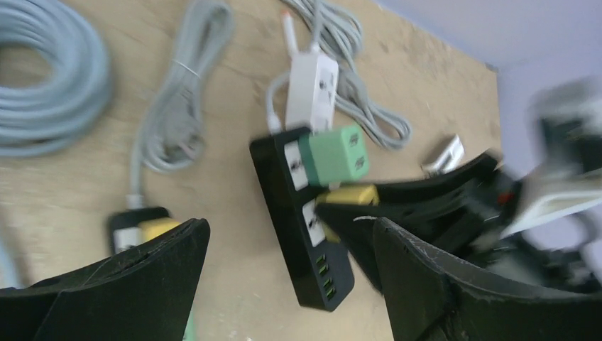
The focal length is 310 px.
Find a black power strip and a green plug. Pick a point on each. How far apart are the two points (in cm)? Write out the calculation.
Black power strip: at (316, 258), depth ≈ 24.7 cm
Green plug: at (333, 149), depth ≈ 22.3 cm
Gap across the image ≈ 8.7 cm
Depth gap = 24.7 − 22.3 = 2.4 cm
Distance = √(gap across the image² + depth gap²) = √(8.7² + 2.4²) = 9.0 cm
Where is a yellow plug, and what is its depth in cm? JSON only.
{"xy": [358, 195], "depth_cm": 22.7}
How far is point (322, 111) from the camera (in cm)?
33.0
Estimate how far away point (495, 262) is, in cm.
16.5
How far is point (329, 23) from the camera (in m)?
0.387
